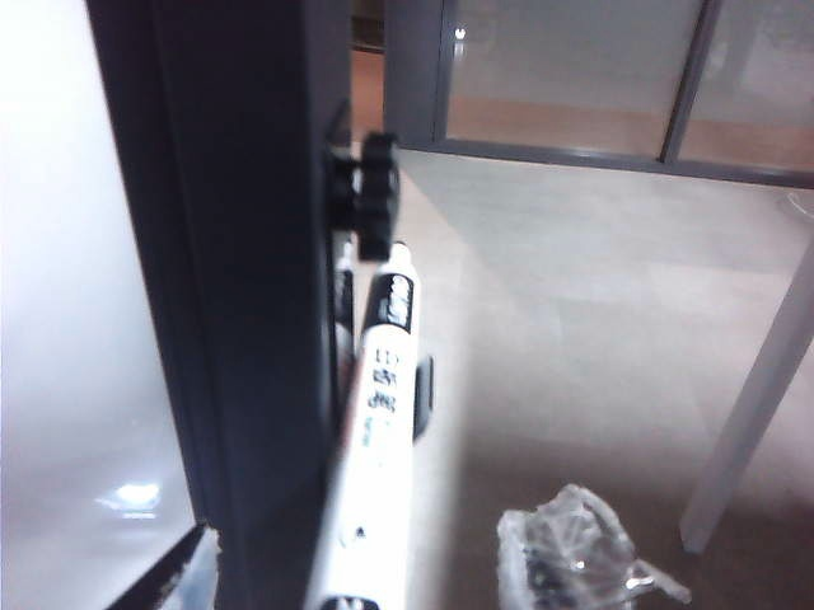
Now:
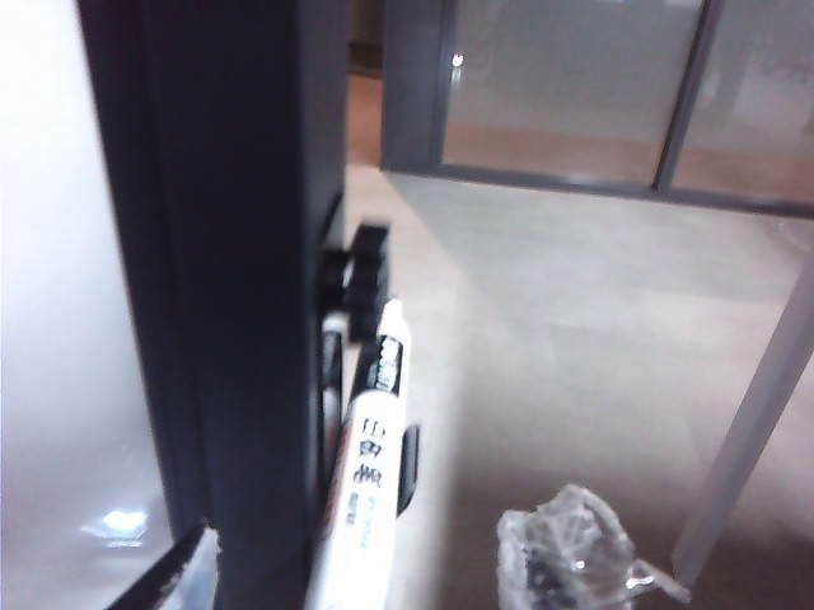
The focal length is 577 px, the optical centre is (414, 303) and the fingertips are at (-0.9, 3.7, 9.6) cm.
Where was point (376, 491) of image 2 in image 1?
[391, 416]
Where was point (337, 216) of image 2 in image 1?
[343, 122]
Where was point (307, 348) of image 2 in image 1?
[317, 265]
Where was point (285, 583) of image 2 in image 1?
[300, 511]
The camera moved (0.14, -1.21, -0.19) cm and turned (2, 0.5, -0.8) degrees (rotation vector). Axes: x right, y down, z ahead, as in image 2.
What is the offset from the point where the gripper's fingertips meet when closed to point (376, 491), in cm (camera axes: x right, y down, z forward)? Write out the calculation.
Same point in image 1: (391, 416)
Lens distortion: small
Corrected for the turn = (391, 416) rotated by (-2, -0.5, 0.8) degrees = (384, 437)
Parallax in y = 437 - 491 = -54 px
Pixels from centre = 437 - 303 = 134 px
Depth = (focal length * move down - pixels from centre * move ahead) / parallax = (577 * (-1.21) - 134 * (-0.19)) / (-54) = (-698.17 - (-25.46)) / (-54) = -672.71 / (-54) = 12.5 cm
Right of the camera = (x - centre x) * depth / focal length = (376 - 414) * 12.5 / 577 = -0.8 cm
Down from the camera = (y - centre y) * depth / focal length = (491 - 303) * 12.5 / 577 = 4.1 cm
From the fingertips = (right, down, depth) - fingertips = (-0.8, 4.1, 12.5) - (-0.9, 3.7, 9.6) = (0.1, 0.4, 2.9) cm
Would closing now pinch that exact spot? no
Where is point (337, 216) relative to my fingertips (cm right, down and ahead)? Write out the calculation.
Same point in image 1: (343, 122)
Lens distortion: small
Corrected for the turn = (343, 122) rotated by (-2, -0.5, 0.8) degrees = (341, 143)
Parallax in y = 143 - 216 = -73 px
Pixels from centre = 143 - 303 = -160 px
Depth = (focal length * move down - pixels from centre * move ahead) / parallax = (577 * (-1.21) - (-160) * (-0.19)) / (-73) = (-698.17 - 30.4) / (-73) = -728.57 / (-73) = 10.0 cm
Right of the camera = (x - centre x) * depth / focal length = (337 - 414) * 10.0 / 577 = -1.3 cm
Down from the camera = (y - centre y) * depth / focal length = (216 - 303) * 10.0 / 577 = -1.5 cm
From the fingertips = (right, down, depth) - fingertips = (-1.3, -1.5, 10.0) - (-0.9, 3.7, 9.6) = (-0.4, -5.2, 0.4) cm
Would closing now pinch that exact spot? no
